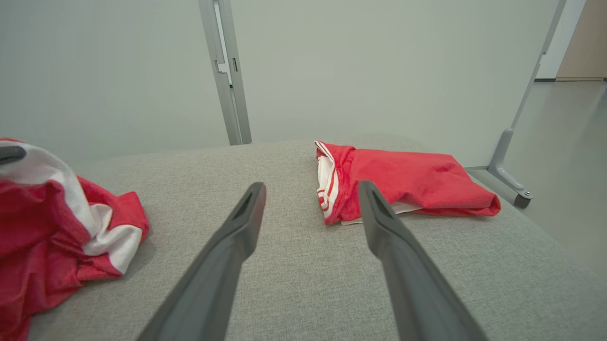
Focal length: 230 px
point [54, 319] depth value:
18.5 cm
point [429, 110] rearward offset from point [235, 47]:
13.4 cm
distance between point [429, 110] and point [235, 47]:
65.8 cm
camera range to point [76, 57]:
60.5 cm
point [81, 171] or point [528, 226] in front:
Point [528, 226]
